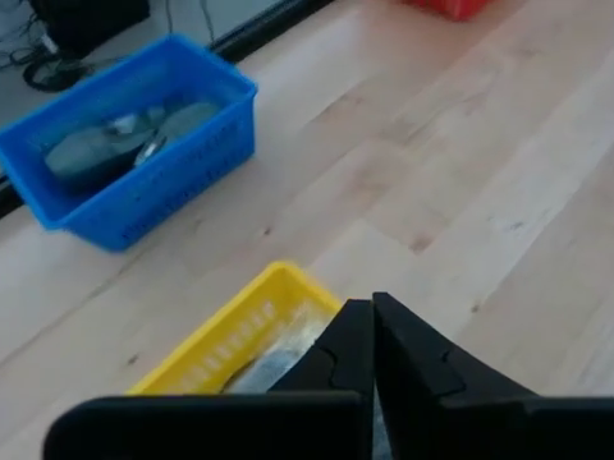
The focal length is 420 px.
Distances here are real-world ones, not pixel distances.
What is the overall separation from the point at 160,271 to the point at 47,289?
77mm

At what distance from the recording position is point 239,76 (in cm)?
28.5

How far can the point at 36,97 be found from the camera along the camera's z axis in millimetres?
2094

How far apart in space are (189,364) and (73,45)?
258.1 centimetres

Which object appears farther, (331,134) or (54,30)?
(54,30)

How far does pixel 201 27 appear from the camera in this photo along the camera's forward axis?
6.934ft

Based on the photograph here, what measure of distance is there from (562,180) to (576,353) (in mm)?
117

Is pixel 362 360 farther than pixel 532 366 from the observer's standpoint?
No

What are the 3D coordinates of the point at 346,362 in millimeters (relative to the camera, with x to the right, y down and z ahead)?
(6, 22, 68)

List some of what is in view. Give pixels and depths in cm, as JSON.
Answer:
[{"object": "yellow bin", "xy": [230, 344], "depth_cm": 20.4}]

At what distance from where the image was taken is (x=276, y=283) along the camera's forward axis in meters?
0.20

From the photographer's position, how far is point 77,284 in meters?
0.28

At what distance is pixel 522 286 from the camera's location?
0.747 ft

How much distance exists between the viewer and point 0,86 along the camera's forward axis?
220.7 cm

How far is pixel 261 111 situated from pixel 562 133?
0.23 metres

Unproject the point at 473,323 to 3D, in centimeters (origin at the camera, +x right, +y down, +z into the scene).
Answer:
(9.1, 5.1, 22.1)

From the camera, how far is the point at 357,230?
268 mm

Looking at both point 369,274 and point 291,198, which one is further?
point 291,198
